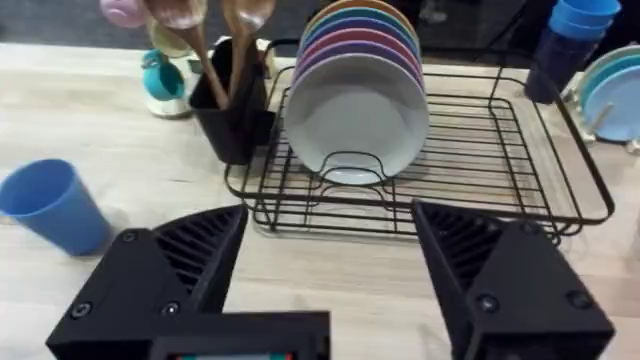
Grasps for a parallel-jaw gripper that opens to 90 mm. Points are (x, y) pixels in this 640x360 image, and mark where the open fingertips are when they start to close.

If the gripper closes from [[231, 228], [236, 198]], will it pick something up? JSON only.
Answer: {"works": false, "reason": "finger_hits_object"}

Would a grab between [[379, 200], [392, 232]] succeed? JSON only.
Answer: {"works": false, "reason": "off_balance"}

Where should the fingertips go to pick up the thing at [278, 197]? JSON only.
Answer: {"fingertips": [[321, 221], [322, 192]]}

